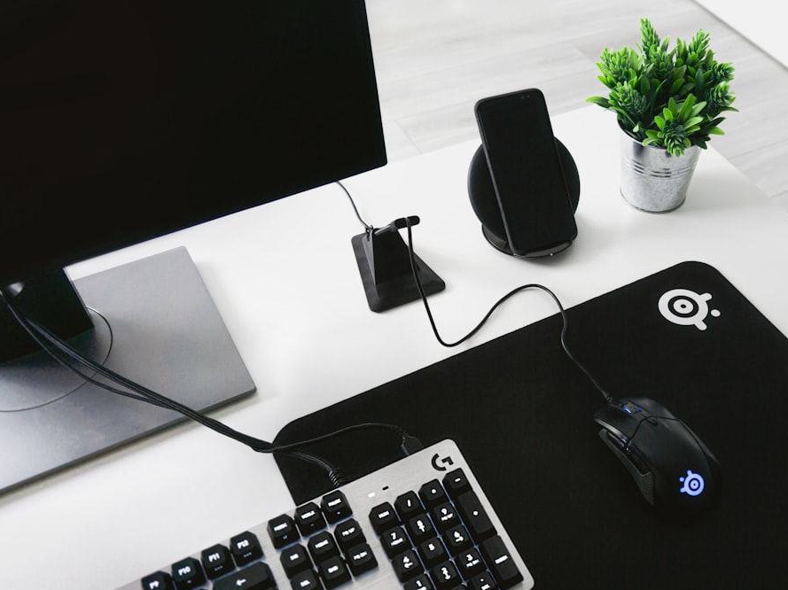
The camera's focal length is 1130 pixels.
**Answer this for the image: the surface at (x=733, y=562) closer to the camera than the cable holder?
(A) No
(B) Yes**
B

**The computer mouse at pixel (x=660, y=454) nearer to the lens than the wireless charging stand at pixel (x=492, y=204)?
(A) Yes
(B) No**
A

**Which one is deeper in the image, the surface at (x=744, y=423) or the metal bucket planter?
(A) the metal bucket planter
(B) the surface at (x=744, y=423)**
A

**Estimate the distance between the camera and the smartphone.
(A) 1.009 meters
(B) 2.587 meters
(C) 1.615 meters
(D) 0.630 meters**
A

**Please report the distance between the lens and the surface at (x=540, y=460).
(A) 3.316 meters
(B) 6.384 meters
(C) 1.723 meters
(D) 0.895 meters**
D

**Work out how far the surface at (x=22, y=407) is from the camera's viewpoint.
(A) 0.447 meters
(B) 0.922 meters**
B

